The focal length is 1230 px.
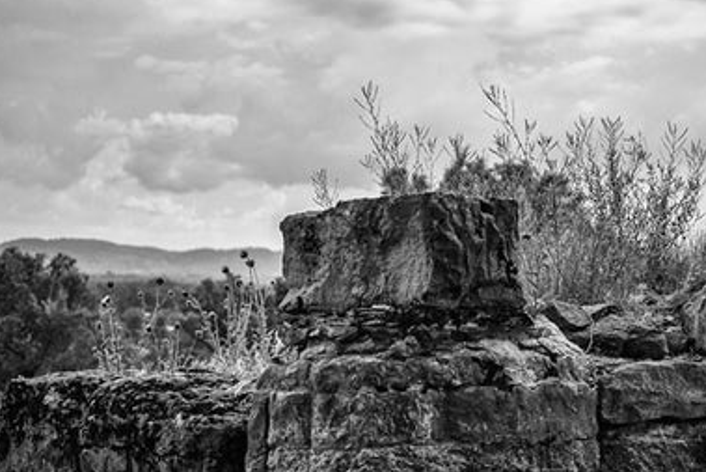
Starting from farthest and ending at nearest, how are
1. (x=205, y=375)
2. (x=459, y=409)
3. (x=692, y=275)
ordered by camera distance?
1. (x=692, y=275)
2. (x=205, y=375)
3. (x=459, y=409)

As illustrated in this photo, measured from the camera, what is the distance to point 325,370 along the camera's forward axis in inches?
156

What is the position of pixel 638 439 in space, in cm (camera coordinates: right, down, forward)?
(100, 71, 426)

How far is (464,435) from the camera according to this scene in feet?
12.6

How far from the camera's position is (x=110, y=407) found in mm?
5347

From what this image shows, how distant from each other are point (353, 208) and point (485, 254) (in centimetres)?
48

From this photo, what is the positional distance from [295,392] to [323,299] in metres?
0.34

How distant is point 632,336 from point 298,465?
4.52ft

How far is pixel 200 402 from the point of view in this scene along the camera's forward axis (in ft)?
16.3

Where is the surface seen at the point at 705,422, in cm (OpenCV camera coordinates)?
(126, 67, 436)

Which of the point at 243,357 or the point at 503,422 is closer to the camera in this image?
the point at 503,422

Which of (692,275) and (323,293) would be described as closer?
(323,293)

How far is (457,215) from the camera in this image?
402 cm

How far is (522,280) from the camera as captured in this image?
13.6ft

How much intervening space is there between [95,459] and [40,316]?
17.4 metres

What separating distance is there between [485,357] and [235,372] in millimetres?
2469

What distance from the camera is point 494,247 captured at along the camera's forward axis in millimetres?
4076

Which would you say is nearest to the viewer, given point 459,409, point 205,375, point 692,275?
point 459,409

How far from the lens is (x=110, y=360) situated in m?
7.96

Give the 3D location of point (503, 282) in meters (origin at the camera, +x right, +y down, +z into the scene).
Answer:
(0.50, 0.15, 4.08)

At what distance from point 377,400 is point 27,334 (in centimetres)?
1916

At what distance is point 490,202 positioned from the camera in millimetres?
4124

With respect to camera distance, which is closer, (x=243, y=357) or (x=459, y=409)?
(x=459, y=409)
